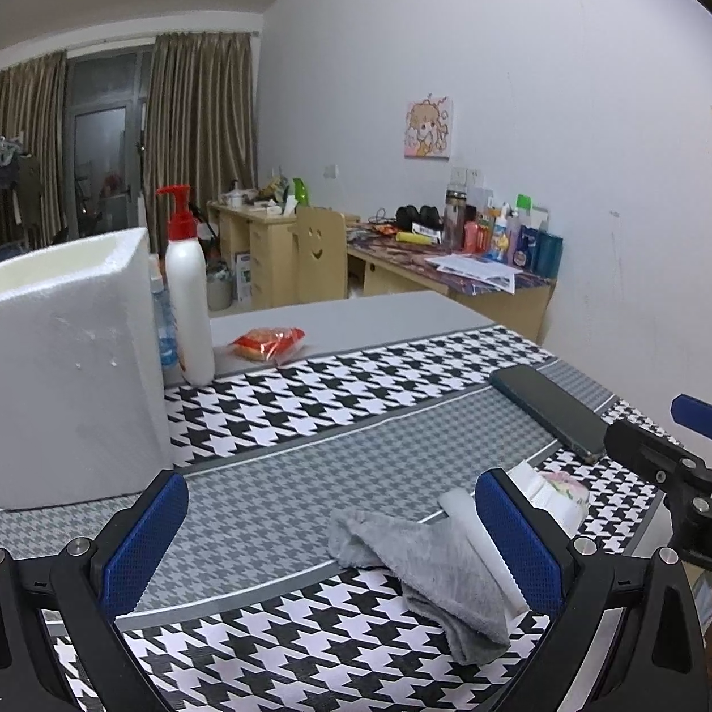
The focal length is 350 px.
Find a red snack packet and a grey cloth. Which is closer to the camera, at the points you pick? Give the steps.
Red snack packet: at (263, 345), depth ≈ 38.2 cm
Grey cloth: at (446, 580), depth ≈ 15.3 cm
Compare the depths: 15.3 < 38.2
Closer: grey cloth
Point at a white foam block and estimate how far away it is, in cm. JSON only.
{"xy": [39, 360], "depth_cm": 14.3}
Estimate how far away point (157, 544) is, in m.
0.081
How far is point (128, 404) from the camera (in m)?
0.182
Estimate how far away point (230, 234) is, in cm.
241.9
